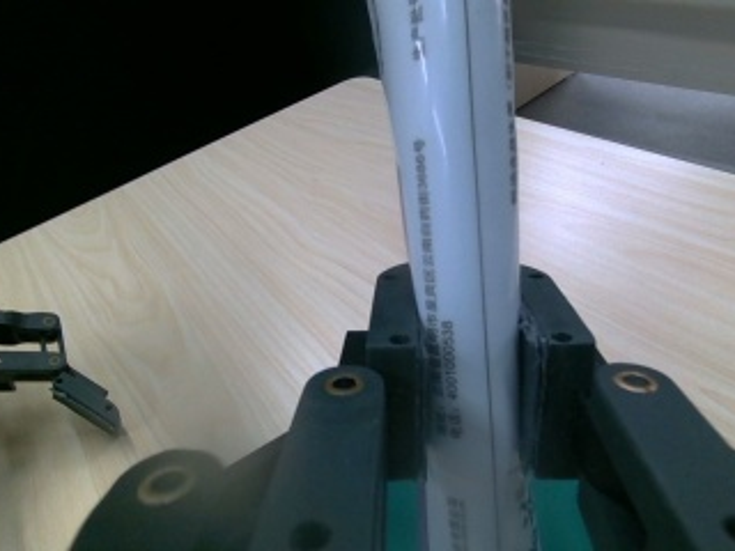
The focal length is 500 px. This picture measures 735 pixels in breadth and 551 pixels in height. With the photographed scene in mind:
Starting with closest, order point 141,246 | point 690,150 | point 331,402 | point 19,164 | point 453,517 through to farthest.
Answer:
point 331,402 → point 453,517 → point 141,246 → point 19,164 → point 690,150

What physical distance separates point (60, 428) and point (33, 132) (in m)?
0.52

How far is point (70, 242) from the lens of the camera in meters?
0.47

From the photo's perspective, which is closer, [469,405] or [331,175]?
[469,405]

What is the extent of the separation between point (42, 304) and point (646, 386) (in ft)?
1.45

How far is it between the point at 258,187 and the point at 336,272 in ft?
0.55

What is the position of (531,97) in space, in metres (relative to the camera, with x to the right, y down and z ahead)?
(0.679, -0.734, 1.994)

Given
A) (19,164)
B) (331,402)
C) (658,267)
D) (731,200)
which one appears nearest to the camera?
(331,402)

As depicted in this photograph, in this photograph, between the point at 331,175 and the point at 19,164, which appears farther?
the point at 19,164

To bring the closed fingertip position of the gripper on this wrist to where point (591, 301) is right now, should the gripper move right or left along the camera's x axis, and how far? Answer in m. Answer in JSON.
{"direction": "right", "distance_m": 0.105}

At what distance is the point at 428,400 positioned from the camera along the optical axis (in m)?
0.09

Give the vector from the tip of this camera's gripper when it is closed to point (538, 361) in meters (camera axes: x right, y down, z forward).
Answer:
(0.007, 0.007, -0.035)

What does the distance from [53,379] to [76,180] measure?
534 millimetres

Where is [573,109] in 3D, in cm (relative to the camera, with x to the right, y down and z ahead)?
(79.7, -64.6, 185.8)

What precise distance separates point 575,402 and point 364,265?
0.27 m

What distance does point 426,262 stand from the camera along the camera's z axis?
8.0 cm

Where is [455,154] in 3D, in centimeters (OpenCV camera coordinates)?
(1.3, -1.8, 7.3)

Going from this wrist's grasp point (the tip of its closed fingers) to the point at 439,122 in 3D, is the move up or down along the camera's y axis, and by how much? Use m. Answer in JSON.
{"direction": "up", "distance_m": 0.029}

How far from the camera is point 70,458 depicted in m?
0.28

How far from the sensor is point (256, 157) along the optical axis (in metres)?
0.52

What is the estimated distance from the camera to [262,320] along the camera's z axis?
0.32 meters

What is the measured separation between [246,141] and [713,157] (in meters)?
1.43

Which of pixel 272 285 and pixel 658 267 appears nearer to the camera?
pixel 658 267

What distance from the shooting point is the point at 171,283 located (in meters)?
0.38

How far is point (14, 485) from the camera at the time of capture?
0.27 meters

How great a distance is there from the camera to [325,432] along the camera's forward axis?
2.43 inches

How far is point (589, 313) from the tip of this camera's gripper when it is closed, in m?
0.18
